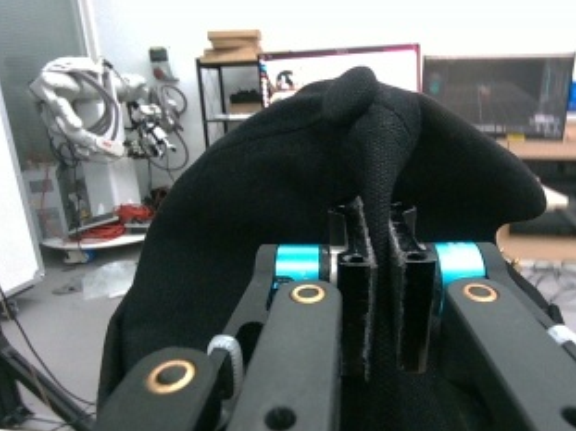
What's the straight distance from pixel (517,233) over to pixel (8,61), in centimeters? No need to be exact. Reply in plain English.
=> Measured point to point, pixel (517,233) and pixel (8,61) are 317 cm apart.
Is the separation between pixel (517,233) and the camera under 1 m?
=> No.
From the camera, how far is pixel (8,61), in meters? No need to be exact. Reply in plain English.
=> The camera sees pixel (8,61) at a depth of 2.51 m.
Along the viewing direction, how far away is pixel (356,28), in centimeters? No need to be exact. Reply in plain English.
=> From the viewpoint of this photo, pixel (356,28) is 251 cm away.
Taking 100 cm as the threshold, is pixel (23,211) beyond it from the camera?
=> Yes.
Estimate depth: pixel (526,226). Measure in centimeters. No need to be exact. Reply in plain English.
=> The depth of pixel (526,226) is 224 cm.
